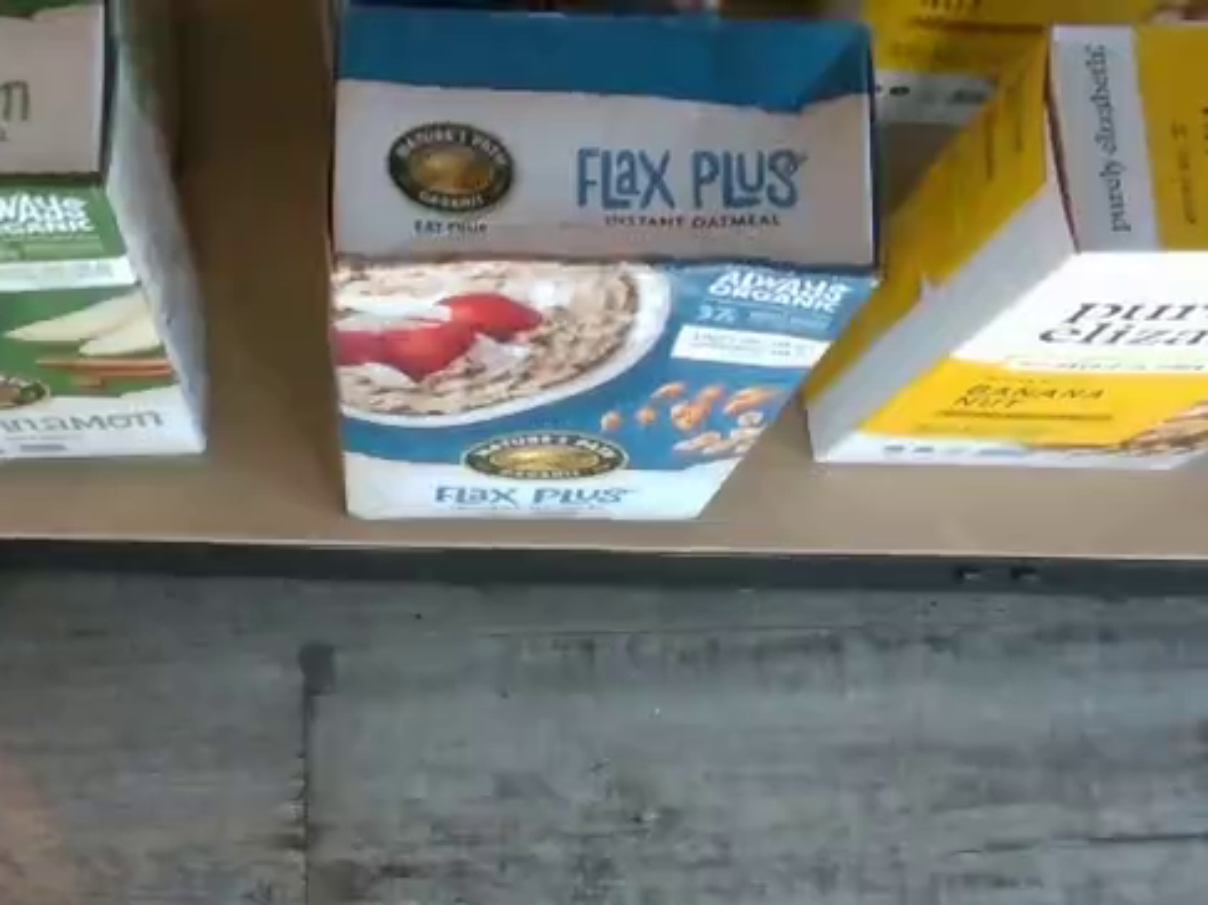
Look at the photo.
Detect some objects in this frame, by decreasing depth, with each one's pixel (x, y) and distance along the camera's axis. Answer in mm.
1. yellow cereal box: [1042, 299], 367 mm
2. blue oatmeal box: [585, 264], 335 mm

